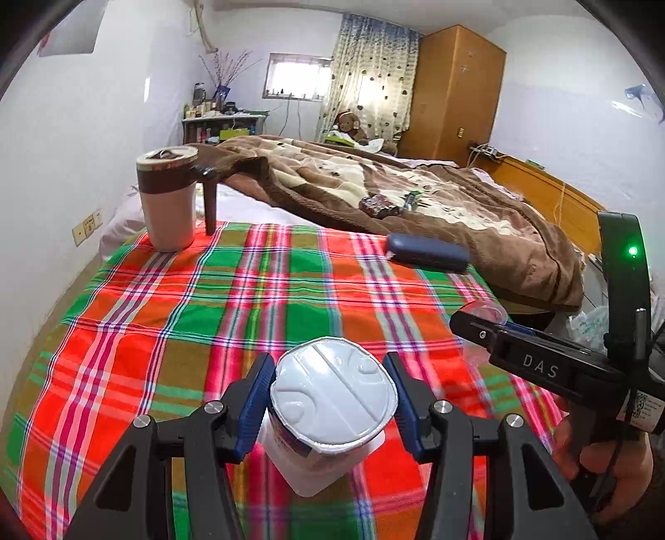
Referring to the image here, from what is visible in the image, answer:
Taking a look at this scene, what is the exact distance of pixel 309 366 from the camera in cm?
9.1

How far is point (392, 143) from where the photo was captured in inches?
89.99

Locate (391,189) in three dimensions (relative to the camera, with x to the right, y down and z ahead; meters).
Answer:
(0.248, -0.410, 0.955)

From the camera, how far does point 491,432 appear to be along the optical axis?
0.062 m

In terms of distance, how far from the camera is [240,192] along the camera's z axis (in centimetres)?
68.3

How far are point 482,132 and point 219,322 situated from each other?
2.468 meters

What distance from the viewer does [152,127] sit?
1.183 meters

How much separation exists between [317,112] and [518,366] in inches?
108.01

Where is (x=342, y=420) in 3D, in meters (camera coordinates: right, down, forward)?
(0.004, 0.042, 0.076)

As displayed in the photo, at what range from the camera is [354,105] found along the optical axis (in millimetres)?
2067

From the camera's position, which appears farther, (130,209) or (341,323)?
(130,209)

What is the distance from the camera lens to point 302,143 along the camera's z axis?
4.567ft

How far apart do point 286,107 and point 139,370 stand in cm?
269.5

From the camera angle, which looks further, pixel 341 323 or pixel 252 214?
pixel 252 214

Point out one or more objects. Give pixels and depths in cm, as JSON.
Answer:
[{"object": "plaid-covered table", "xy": [174, 315], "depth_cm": 21.6}, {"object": "white yoghurt cup", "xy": [332, 408], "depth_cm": 7.9}, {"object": "lidded travel mug", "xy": [168, 200], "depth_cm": 25.3}]

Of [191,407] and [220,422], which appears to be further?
[191,407]

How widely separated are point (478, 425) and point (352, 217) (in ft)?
1.806

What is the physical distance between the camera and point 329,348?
9.9 centimetres
